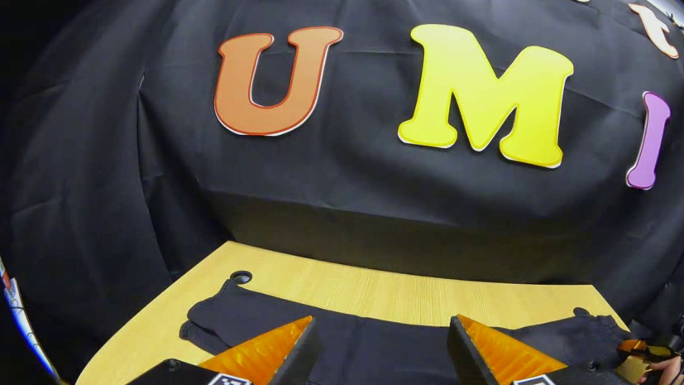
What's the z-distance of the point at 270,274 from the camera in centimeters? Just the number.
58.3

Hey, which is nearer the camera, the point at 276,214 or the point at 315,62?
point at 315,62

How far does the camera sit from the point at 300,125 in centimeters? Just the number.
53.6

Give the 3D distance separating the point at 358,170 and the point at 369,310. Report lengths in centimeters. Just the number.
32.0

need distance the point at 559,298 to the point at 270,274
Report lengths in centimeters. Just the number.
73.1

I want to know how far the point at 358,170 is from the camera. Report lengths in centimeters. Just the number.
52.4

